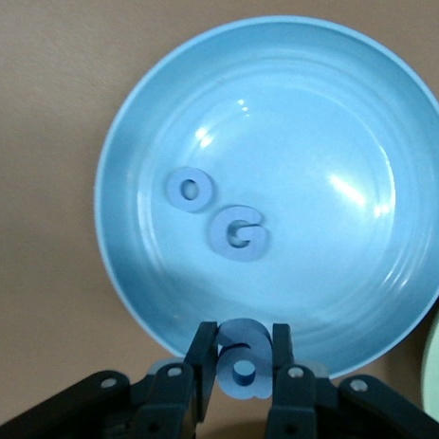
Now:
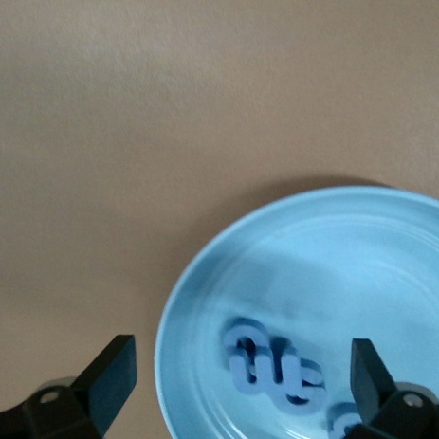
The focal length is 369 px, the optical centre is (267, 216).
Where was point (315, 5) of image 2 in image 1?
out of view
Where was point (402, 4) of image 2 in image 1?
out of view
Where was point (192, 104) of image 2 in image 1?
out of view
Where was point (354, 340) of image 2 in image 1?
on the gripper
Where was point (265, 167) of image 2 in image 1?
[201, 9]
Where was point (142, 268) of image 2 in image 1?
[70, 107]
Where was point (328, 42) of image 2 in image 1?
out of view
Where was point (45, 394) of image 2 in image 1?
on the gripper
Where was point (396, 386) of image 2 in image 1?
on the gripper
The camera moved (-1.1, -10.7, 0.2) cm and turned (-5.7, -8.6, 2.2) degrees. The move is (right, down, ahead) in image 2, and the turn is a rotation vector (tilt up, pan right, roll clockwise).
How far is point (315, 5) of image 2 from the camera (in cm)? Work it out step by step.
In image 1: out of view, so can't triangulate
Depth by eye ~ 17.1 cm
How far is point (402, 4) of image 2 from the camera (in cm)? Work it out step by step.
In image 1: out of view, so can't triangulate
Depth by eye ~ 16.8 cm
